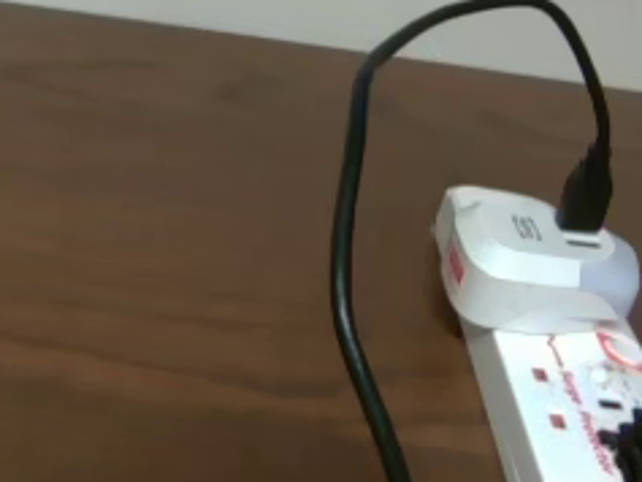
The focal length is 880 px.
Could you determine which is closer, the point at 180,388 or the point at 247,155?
the point at 180,388

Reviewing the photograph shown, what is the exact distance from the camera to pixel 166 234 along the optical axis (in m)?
0.41

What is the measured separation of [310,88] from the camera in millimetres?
557

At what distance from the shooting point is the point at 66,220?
400 millimetres

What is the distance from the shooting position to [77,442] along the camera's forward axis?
301 mm

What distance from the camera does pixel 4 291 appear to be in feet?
1.16

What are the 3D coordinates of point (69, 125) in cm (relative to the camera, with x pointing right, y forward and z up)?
(-13.9, 46.9, 6.3)

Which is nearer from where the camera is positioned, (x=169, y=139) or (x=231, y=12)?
(x=169, y=139)

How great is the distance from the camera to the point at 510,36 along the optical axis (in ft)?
2.07

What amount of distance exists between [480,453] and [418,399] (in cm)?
3.0

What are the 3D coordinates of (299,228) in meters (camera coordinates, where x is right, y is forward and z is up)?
(-0.012, 0.429, 0.006)

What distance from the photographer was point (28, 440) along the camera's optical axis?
29.7cm

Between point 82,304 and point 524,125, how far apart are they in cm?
31.7

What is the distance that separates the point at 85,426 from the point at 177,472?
1.44 inches

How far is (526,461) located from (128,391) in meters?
0.14

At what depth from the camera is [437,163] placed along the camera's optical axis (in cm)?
50.5

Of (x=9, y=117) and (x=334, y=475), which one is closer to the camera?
(x=334, y=475)

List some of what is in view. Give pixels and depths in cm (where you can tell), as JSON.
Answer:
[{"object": "socket", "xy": [562, 461], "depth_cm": 31.4}, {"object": "cable", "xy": [345, 291]}]
